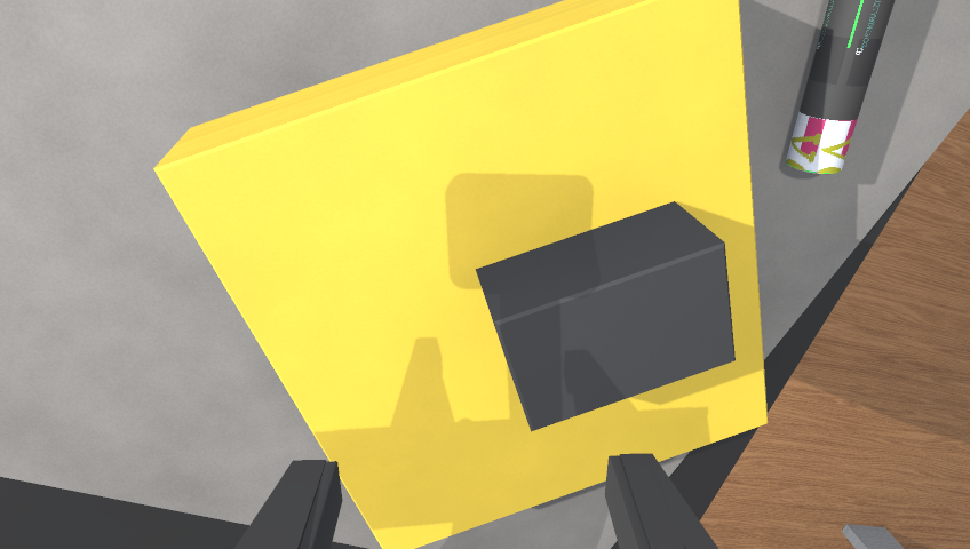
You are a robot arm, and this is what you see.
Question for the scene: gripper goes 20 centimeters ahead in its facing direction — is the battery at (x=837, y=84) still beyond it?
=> no
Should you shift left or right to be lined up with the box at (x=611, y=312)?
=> My answer: right.
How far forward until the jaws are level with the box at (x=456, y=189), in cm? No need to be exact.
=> 10 centimeters in the pointing direction.
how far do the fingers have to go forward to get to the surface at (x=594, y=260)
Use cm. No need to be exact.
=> Approx. 9 centimeters.
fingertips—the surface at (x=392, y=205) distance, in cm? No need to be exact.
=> roughly 10 centimeters
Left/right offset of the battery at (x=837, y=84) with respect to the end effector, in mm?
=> Maybe 120 millimeters to the right.
